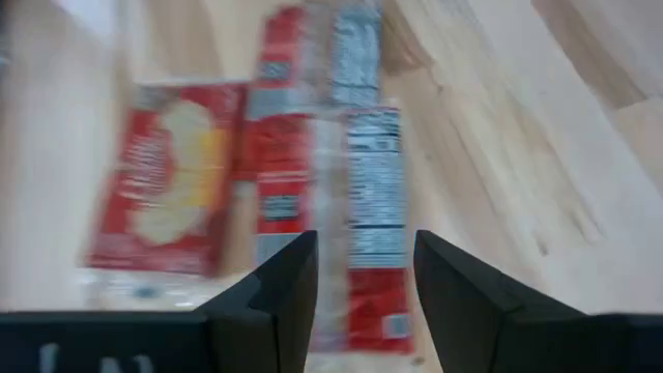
How far must the fingertips go to be at the nutrition label at (378, 208)?
11.0 centimetres
Given the gripper's current pointing direction, how far ahead of the fingertips is the popcorn bag at (157, 241)?
12.0 centimetres
How much left-right adjustment before the fingers are lined up with the popcorn bag at (157, 241)?
left by 14.0 centimetres
